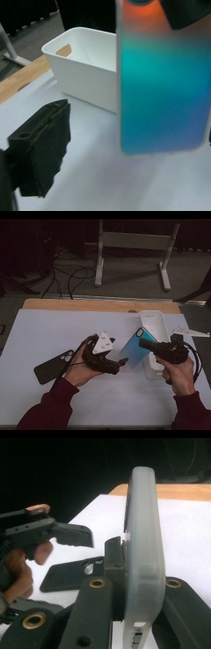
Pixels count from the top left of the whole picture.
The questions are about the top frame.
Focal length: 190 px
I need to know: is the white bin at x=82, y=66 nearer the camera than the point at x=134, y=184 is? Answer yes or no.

No.

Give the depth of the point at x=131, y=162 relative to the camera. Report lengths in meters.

Approximately 0.261 m.

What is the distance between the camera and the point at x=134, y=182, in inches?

Approximately 9.5 in.

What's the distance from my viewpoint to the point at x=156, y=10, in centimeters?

The point at x=156, y=10 sits about 10.8 cm away.

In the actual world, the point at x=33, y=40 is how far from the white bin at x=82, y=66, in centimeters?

Around 197.7 cm, point to point.

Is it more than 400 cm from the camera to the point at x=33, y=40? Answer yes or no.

No.

